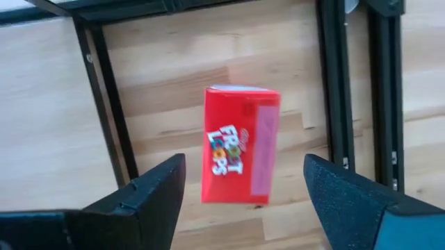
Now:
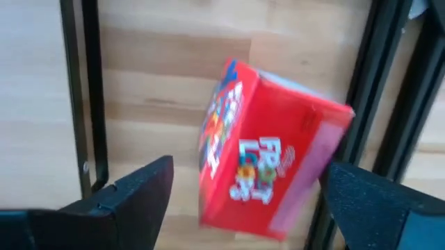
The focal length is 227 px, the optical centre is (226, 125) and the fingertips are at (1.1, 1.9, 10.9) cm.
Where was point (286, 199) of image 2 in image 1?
[255, 167]
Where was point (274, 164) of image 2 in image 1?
[236, 143]
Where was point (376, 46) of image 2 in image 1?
[329, 41]
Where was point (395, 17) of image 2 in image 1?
[336, 14]
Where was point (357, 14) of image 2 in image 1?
[306, 22]
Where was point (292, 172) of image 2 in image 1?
[251, 146]
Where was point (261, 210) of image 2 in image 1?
[239, 180]
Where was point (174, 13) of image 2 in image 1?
[166, 64]
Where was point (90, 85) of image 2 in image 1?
[118, 132]
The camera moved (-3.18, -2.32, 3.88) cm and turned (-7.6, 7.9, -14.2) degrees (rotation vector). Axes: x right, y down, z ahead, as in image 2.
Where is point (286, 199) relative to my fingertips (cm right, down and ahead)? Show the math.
Same point in image 1: (255, 167)
Lens distortion: small
Corrected for the turn = (255, 167) rotated by (7.6, -7.9, 14.2) degrees = (216, 138)
Shift in x = 216 - 286 = -70 px
Pixels from centre = 216 - 226 = -10 px
Depth = (focal length * move right - pixels from centre * move ahead) / shift = (227 * (-3.18) - (-10) * 3.88) / (-70) = (-721.86 - (-38.8)) / (-70) = -683.06 / (-70) = 9.8 cm
Right of the camera = (x - centre x) * depth / focal length = (286 - 226) * 9.8 / 227 = 2.6 cm
Down from the camera = (y - centre y) * depth / focal length = (199 - 125) * 9.8 / 227 = 3.2 cm
From the fingertips = (right, down, depth) - fingertips = (2.6, 3.2, 9.8) - (1.1, 1.9, 10.9) = (1.5, 1.3, -1.1) cm
Would closing now pinch that exact spot? yes
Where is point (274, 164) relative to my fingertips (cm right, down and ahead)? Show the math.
Same point in image 1: (236, 143)
Lens distortion: small
Corrected for the turn = (236, 143) rotated by (7.6, -7.9, 14.2) degrees = (204, 111)
Shift in x = 204 - 274 = -70 px
Pixels from centre = 204 - 226 = -22 px
Depth = (focal length * move right - pixels from centre * move ahead) / shift = (227 * (-3.18) - (-22) * 3.88) / (-70) = (-721.86 - (-85.36)) / (-70) = -636.5 / (-70) = 9.1 cm
Right of the camera = (x - centre x) * depth / focal length = (274 - 226) * 9.1 / 227 = 1.9 cm
Down from the camera = (y - centre y) * depth / focal length = (164 - 125) * 9.1 / 227 = 1.6 cm
From the fingertips = (right, down, depth) - fingertips = (1.9, 1.6, 9.1) - (1.1, 1.9, 10.9) = (0.8, -0.3, -1.8) cm
Would closing now pinch that exact spot? yes
